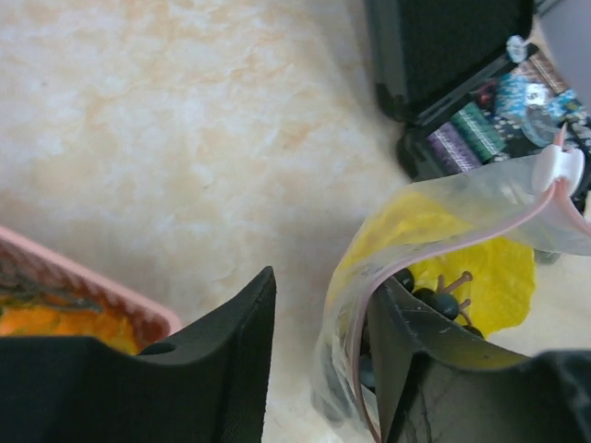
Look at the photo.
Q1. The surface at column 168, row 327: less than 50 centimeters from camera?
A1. yes

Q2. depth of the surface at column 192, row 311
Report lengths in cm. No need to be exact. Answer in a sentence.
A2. Looking through the camera, the surface at column 192, row 311 is about 36 centimeters away.

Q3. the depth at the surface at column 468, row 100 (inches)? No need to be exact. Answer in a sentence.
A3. Along the camera's viewing axis, the surface at column 468, row 100 is 19 inches out.

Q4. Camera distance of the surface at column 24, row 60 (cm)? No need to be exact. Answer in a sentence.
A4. The distance between the lens and the surface at column 24, row 60 is 37 centimeters.

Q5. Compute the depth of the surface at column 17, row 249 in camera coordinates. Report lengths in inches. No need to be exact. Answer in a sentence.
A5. The surface at column 17, row 249 lies at roughly 10 inches from the camera.

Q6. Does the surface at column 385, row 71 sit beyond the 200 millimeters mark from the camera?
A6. yes

